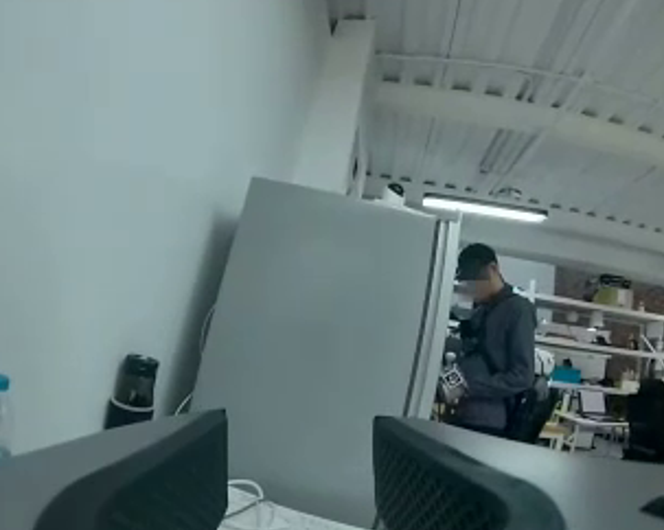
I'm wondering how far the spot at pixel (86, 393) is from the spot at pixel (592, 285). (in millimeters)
4786 mm
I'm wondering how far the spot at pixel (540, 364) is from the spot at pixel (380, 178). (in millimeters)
2697 mm
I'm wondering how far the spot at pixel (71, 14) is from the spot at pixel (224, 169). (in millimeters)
578 mm
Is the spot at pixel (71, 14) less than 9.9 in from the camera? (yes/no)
No
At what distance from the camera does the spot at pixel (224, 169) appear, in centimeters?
88.8 cm
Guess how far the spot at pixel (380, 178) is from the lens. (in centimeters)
385.2 cm
